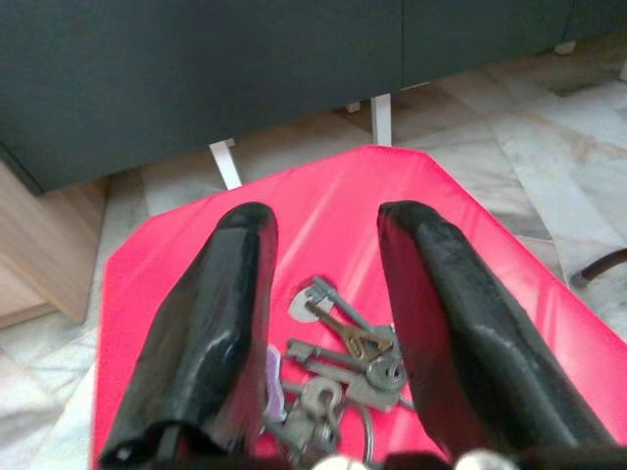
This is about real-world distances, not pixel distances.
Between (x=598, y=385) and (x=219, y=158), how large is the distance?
0.87 m

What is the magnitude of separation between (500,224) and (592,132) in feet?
3.17

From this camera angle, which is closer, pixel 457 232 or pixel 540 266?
pixel 457 232

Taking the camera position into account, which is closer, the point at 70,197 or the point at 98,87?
the point at 98,87

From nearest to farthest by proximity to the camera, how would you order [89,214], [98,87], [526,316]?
[526,316] < [98,87] < [89,214]

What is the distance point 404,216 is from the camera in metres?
0.08

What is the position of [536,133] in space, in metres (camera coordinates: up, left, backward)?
(0.249, -0.582, -1.002)

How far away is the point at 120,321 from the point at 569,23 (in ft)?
3.41

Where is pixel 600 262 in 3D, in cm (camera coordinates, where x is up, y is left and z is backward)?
(-5.5, -49.0, -65.7)

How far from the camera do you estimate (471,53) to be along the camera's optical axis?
2.728 ft

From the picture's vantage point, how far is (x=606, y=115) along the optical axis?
1008 millimetres

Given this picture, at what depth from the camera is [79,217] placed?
0.92 m

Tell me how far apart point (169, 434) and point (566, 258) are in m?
0.86

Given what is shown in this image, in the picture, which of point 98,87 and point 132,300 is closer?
point 132,300

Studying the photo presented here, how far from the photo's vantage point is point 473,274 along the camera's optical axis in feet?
0.21

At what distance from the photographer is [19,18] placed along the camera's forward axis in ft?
1.94

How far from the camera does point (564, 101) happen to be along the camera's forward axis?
1079mm

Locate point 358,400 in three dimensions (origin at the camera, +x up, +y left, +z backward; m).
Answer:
(-0.077, -0.022, -0.177)

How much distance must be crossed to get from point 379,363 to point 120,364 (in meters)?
0.15

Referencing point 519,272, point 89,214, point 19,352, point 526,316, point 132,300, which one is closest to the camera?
point 526,316

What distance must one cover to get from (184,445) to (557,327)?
0.623 ft

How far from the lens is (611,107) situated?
102.9 centimetres

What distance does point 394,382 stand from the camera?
0.18 m
